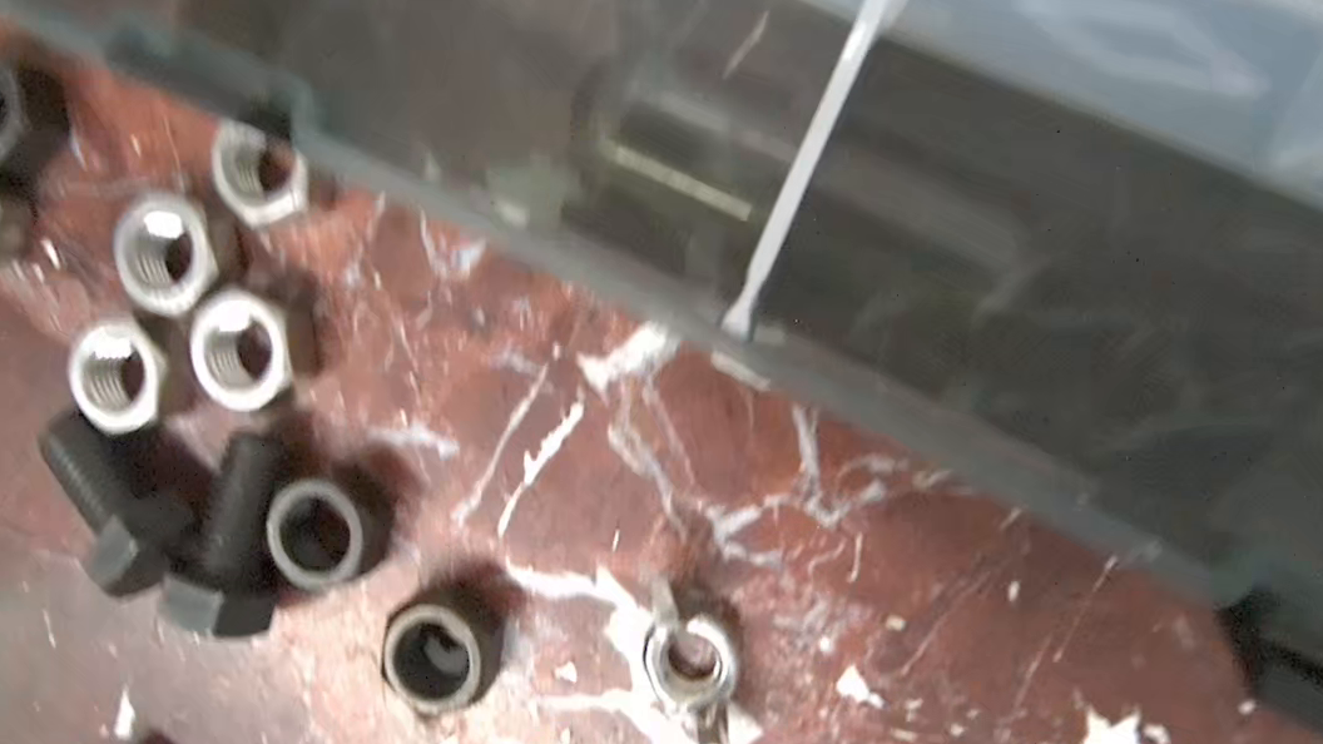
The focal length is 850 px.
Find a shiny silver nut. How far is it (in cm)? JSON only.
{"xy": [113, 361], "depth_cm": 19.9}
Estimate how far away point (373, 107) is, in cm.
18.7
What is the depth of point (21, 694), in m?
0.218
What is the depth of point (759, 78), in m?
0.170
